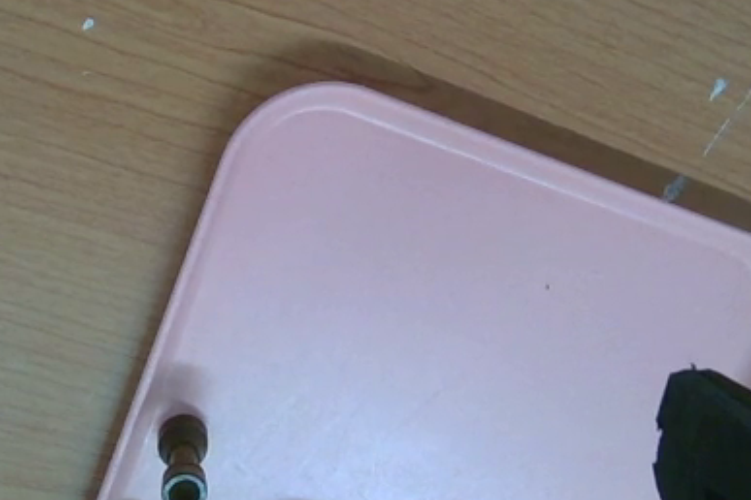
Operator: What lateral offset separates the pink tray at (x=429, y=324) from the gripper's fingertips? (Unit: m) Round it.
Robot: Right 0.04 meters.
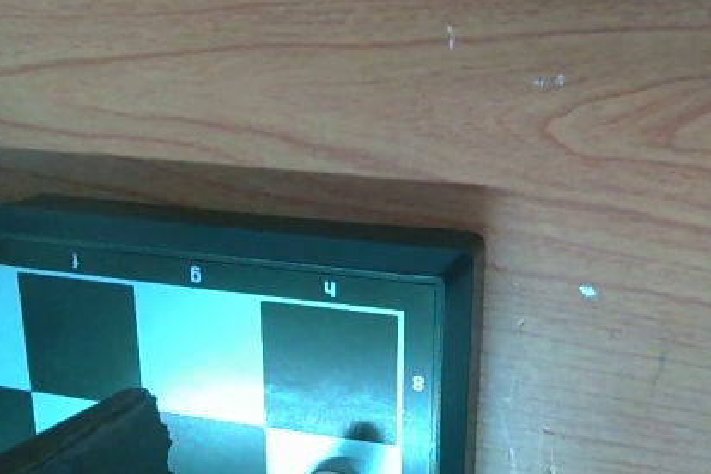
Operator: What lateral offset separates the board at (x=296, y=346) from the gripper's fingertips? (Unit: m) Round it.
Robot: Left 0.04 meters.
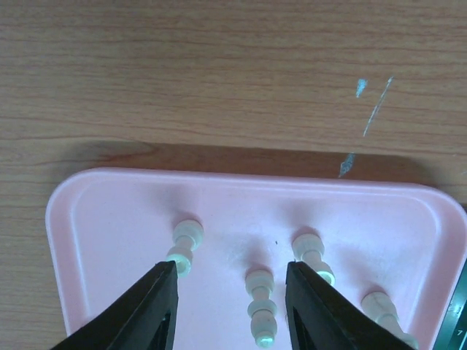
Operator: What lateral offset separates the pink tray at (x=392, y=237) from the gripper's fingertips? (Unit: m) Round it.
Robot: Right 0.09 meters.
